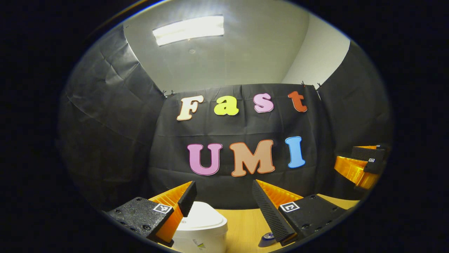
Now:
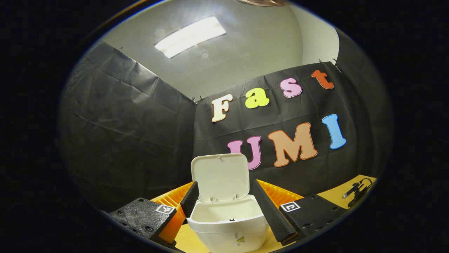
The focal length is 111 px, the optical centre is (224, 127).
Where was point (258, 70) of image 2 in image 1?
[237, 78]
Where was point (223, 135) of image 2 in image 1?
[185, 136]
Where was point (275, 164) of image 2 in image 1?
[233, 174]
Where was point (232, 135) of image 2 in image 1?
[194, 138]
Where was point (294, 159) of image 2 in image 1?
[252, 172]
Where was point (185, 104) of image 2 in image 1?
[154, 95]
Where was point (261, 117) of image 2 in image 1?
[227, 125]
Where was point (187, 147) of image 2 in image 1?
[146, 141]
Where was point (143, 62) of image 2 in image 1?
[132, 44]
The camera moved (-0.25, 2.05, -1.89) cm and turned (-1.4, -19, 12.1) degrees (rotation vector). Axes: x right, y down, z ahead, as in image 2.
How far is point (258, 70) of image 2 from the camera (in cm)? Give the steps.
In image 1: (237, 78)
Lens distortion: too large to triangulate
Estimated depth ≈ 206.4 cm
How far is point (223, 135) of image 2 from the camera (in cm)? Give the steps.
In image 1: (185, 136)
Lens distortion: small
Corrected for the turn = (185, 136) rotated by (1.4, 19, -12.1) degrees = (225, 137)
Parallax in x = 225 - 223 = 2 px, too small to triangulate
Estimated depth ≈ 98.3 cm
